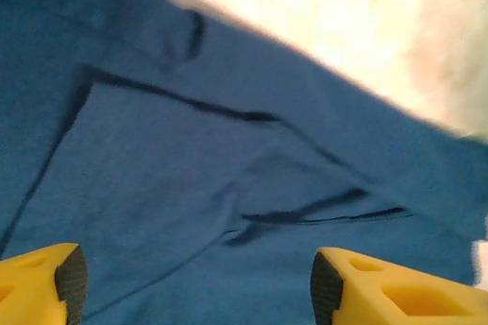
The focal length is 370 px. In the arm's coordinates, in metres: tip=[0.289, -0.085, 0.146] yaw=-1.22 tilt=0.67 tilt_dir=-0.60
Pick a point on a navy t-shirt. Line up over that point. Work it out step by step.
Navy t-shirt: pixel (184, 183)
Where the gripper would land: (73, 176)
Gap right in the picture ~ 0.069 m
Gap up in the picture ~ -0.012 m
Picture right, in the arm's axes = (cos(yaw), sin(yaw)) = (cos(-1.22), sin(-1.22)) = (0.344, -0.939)
Picture up, in the arm's axes = (-sin(yaw), cos(yaw)) = (0.939, 0.344)
Move = gap right * picture right + gap up * picture up = 0.069 * (0.344, -0.939) + (-0.012) * (0.939, 0.344) = (0.012, -0.069) m
New position = tip + move = (0.289, -0.085) + (0.012, -0.069) = (0.301, -0.154) m
Distance to move = sqrt(0.012**2 + (-0.069)**2) = 0.070 m
Lined up before moving (within 0.02 m)? 0.070 >= 0.02, so no
